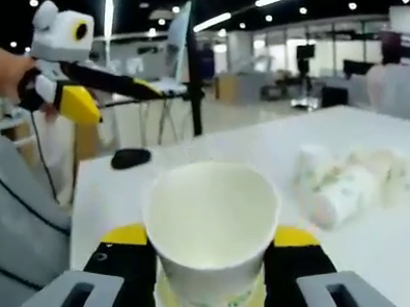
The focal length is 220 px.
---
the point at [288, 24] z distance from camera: 4.7m.
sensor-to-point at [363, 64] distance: 3.7m.
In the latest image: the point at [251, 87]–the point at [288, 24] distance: 2.0m.
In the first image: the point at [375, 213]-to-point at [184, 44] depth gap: 0.3m.
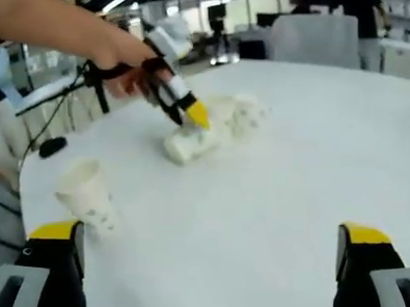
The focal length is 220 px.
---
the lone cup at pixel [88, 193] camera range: 0.2m.
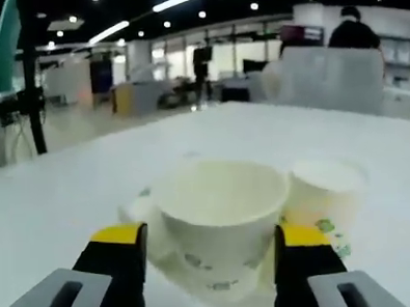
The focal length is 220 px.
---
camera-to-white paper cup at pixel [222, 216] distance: 0.1m.
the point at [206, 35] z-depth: 5.2m.
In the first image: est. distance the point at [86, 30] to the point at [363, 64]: 5.3m.
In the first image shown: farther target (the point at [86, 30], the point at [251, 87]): The point at [251, 87].
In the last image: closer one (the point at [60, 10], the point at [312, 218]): The point at [312, 218].
